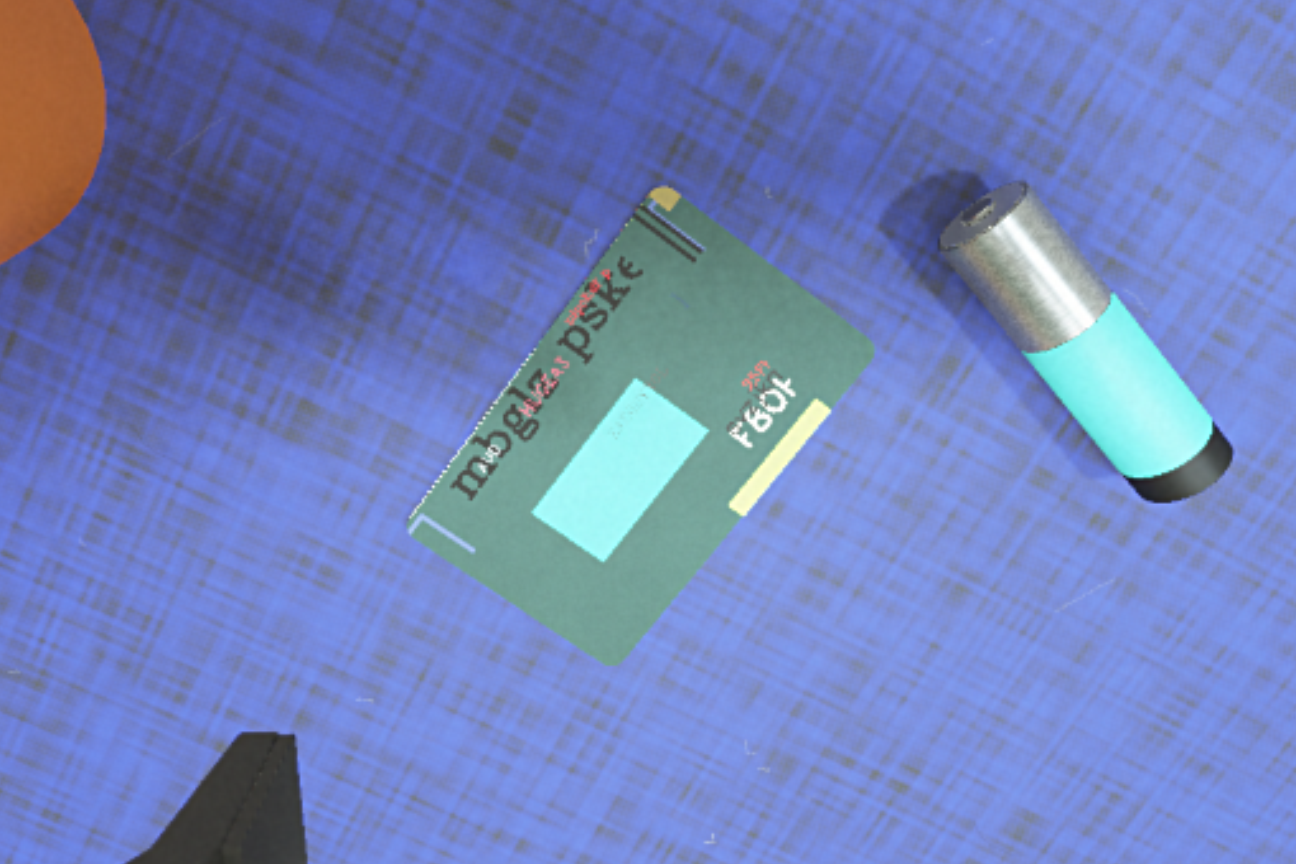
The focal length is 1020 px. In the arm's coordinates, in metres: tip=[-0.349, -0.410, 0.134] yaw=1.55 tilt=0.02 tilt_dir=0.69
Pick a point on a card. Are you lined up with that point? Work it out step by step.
Card: pixel (641, 430)
Spot straight below the gripper: (688, 455)
Gap right in the image ≈ -0.010 m
Gap up in the image ≈ 0.006 m
Image right, in the arm's axes = (cos(yaw), sin(yaw)) = (cos(1.55), sin(1.55)) = (0.021, 1.000)
Image up, in the arm's axes = (-sin(yaw), cos(yaw)) = (-1.000, 0.021)
Move = gap right × image right + gap up × image up = -0.010 × (0.021, 1.000) + 0.006 × (-1.000, 0.021) = (-0.006, -0.010) m
Goal = tip + move = (-0.349, -0.410) + (-0.006, -0.010) = (-0.355, -0.420) m
Length of the move = √((-0.006)² + (-0.010)²) = 0.012 m
Lined up (within 0.02 m)? 0.012 < 0.02, so yes
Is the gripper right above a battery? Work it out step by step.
Battery: pixel (1086, 344)
Spot straight below the gripper: (688, 455)
Gap right in the image ≈ 0.068 m
Gap up in the image ≈ 0.024 m
Image right, in the arm's axes = (cos(yaw), sin(yaw)) = (cos(1.55), sin(1.55)) = (0.021, 1.000)
Image up, in the arm's axes = (-sin(yaw), cos(yaw)) = (-1.000, 0.021)
Move = gap right × image right + gap up × image up = 0.068 × (0.021, 1.000) + 0.024 × (-1.000, 0.021) = (-0.023, 0.069) m
Goal = tip + move = (-0.349, -0.410) + (-0.023, 0.069) = (-0.372, -0.341) m
Length of the move = √((-0.023)² + 0.069²) = 0.073 m
Lined up (within 0.02 m)? 0.073 ≥ 0.02, so no
